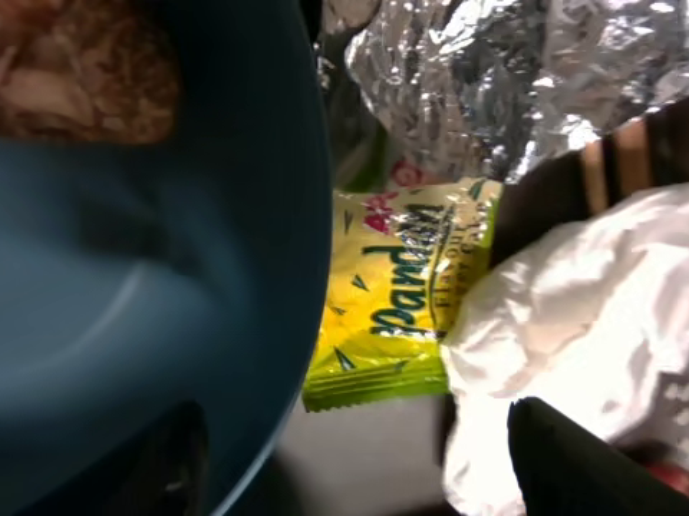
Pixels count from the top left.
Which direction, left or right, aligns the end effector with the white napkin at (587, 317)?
In this image, the white napkin sits on the gripper's right.

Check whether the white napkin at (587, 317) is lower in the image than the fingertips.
Nope.

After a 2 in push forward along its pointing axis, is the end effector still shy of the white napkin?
Nope.

